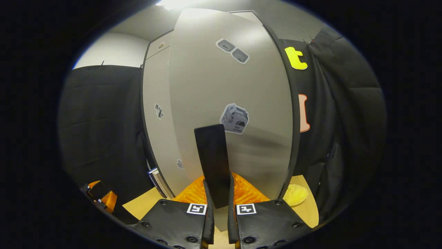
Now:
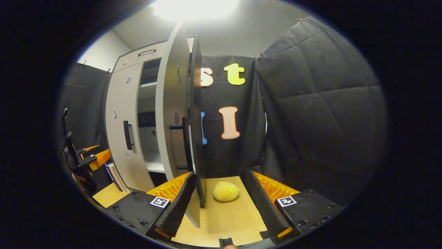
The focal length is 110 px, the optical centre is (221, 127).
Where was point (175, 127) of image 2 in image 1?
moved
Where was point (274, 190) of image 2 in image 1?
on the gripper
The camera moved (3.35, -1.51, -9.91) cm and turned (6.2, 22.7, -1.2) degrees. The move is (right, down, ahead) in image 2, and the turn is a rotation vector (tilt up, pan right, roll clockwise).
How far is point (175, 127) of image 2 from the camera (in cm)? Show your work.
Match in image 1: it moved, so can't triangulate
Depth by eye ≈ 19.0 cm
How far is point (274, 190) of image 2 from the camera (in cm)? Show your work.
Match in image 1: it moves with the camera, so can't triangulate
Depth by eye ≈ 8.7 cm
